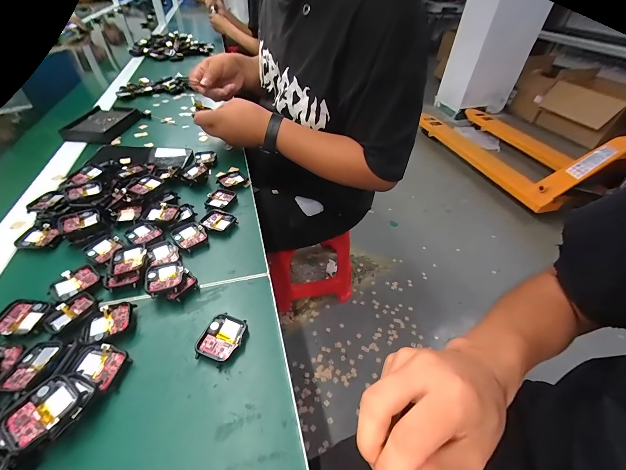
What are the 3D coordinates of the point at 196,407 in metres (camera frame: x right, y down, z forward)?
(-0.099, 0.145, 0.233)

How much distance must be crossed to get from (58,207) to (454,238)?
1.59 m

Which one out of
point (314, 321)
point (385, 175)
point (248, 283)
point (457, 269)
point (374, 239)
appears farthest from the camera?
point (374, 239)

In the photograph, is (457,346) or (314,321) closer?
(457,346)

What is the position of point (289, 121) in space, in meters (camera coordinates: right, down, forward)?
(-0.043, -0.204, 0.498)

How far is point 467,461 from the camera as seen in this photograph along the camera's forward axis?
0.17 m

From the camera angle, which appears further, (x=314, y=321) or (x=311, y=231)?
(x=314, y=321)

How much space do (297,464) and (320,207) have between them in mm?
556

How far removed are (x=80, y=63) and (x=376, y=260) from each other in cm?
195.2

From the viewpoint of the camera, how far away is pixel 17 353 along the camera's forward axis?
24.5cm

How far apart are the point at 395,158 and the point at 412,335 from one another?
0.82 metres

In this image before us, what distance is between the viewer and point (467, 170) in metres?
2.32

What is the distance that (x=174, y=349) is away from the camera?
267 mm

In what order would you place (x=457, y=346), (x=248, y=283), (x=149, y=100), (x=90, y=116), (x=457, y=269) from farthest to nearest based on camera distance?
(x=457, y=269), (x=149, y=100), (x=90, y=116), (x=248, y=283), (x=457, y=346)

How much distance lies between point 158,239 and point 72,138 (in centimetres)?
38.0

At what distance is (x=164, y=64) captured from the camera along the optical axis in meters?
1.04

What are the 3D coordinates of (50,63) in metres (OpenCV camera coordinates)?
(-1.359, -0.888, 1.428)

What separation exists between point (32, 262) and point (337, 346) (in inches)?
35.56

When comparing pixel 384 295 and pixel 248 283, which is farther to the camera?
pixel 384 295

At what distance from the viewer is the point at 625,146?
1378mm

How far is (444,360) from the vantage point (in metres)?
0.19

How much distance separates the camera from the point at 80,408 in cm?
20.9

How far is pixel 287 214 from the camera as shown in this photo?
70.5 cm
